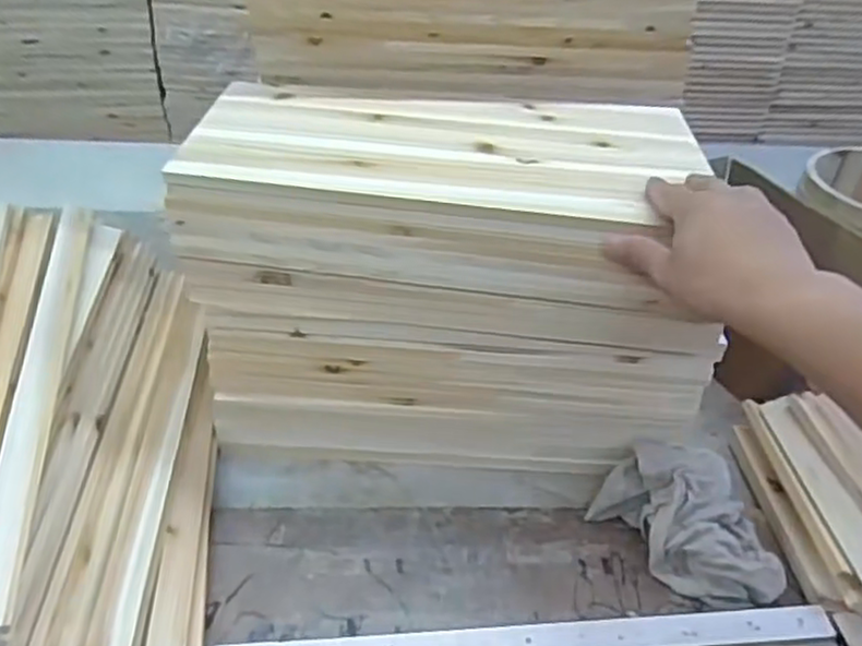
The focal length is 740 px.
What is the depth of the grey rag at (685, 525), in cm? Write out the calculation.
Endpoints: (624, 461), (782, 595)
True size ≈ 17.3 cm
Size in pixels = sqrt((782 - 624)^2 + (595 - 461)^2) = 207 px
Depth = focal length * true size / size in pixels = 740 * 17.3 / 207 = 61.8 cm
